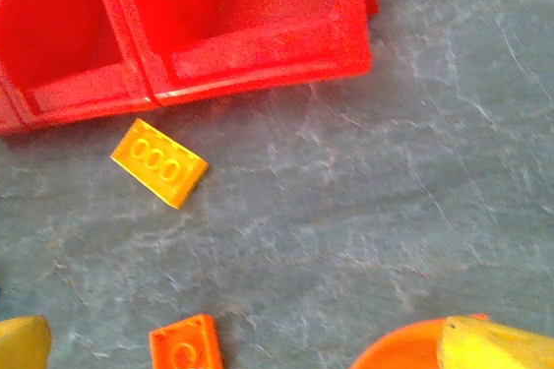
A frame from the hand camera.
> I'm wondering how far the orange square brick located at (184,346) is from the yellow lego located at (155,159). [millimetres] Reply in plain English.
The orange square brick located at (184,346) lies at a distance from the yellow lego located at (155,159) of about 110 mm.
> Order the orange square brick located at (184,346) and the yellow lego located at (155,159) by distance to the camera: which is closest? Reply in plain English.
Between the yellow lego located at (155,159) and the orange square brick located at (184,346), the nearer to the camera turns out to be the orange square brick.
> Do you know how wide the yellow lego located at (155,159) is? [millimetres] Reply in plain English.
The real-world width of the yellow lego located at (155,159) is close to 32 mm.
